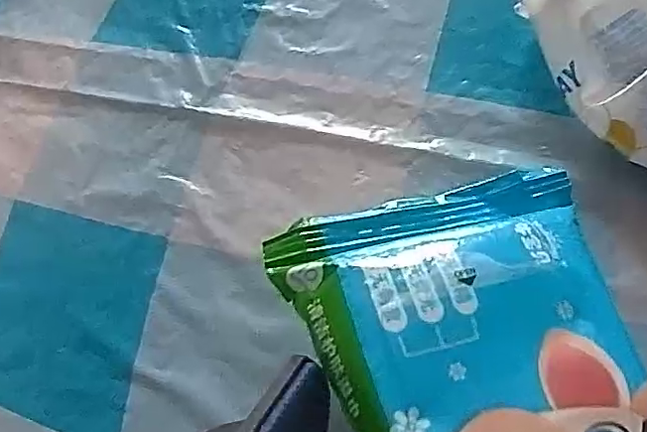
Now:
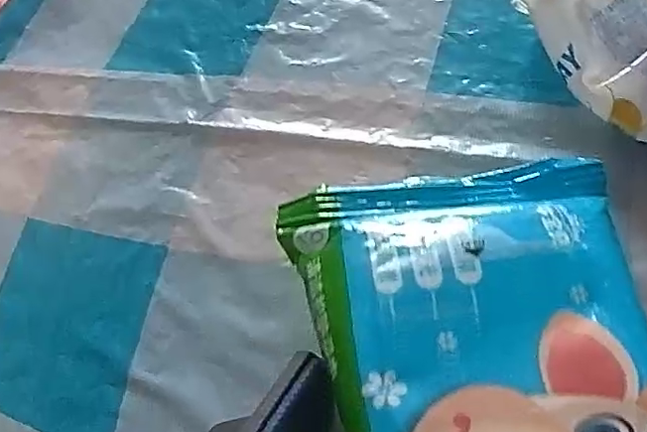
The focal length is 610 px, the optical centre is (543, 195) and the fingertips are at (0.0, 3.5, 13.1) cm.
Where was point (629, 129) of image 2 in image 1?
[623, 150]
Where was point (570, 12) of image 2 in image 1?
[573, 26]
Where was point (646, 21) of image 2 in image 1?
[645, 41]
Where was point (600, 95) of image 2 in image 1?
[597, 114]
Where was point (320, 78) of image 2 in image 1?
[320, 68]
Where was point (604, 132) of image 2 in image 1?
[596, 146]
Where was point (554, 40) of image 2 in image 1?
[555, 52]
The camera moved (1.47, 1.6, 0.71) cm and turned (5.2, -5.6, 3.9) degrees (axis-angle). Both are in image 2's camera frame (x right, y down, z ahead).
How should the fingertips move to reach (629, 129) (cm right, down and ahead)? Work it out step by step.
Match in image 1: (623, 150)
Lens distortion: small
Without the rotation = (623, 150) rotated by (-5.2, 5.6, -3.9) degrees = (683, 198)
Parallax in y = 198 - 129 = 69 px
Pixels from centre = 198 - 195 = 3 px
Depth = (focal length * move down - pixels from centre * move ahead) / parallax = (610 * 1.6 - 3 * 0.71) / 69 = (976 - 2.13) / 69 = 973.87 / 69 = 14.1 cm
Right of the camera = (x - centre x) * depth / focal length = (629 - 543) * 14.1 / 610 = 2.0 cm
Down from the camera = (y - centre y) * depth / focal length = (129 - 195) * 14.1 / 610 = -1.5 cm
Offset = (right, down, depth) - fingertips = (2.0, -1.5, 14.1) - (0.0, 3.5, 13.1) = (2.0, -5.0, 1.0) cm
Between the fingers? no
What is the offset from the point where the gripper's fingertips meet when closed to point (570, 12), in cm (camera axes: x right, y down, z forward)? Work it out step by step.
Match in image 1: (573, 26)
Lens distortion: small
Without the rotation = (573, 26) rotated by (-5.2, 5.6, -3.9) degrees = (622, 79)
Parallax in y = 79 - 12 = 67 px
Pixels from centre = 79 - 195 = -116 px
Depth = (focal length * move down - pixels from centre * move ahead) / parallax = (610 * 1.6 - (-116) * 0.71) / 67 = (976 - (-82.36)) / 67 = 1058.36 / 67 = 15.8 cm
Right of the camera ≈ 0.7 cm
Down from the camera ≈ -4.9 cm
Offset = (right, down, depth) - fingertips = (0.7, -4.9, 15.8) - (0.0, 3.5, 13.1) = (0.7, -8.4, 2.7) cm
Between the fingers? no
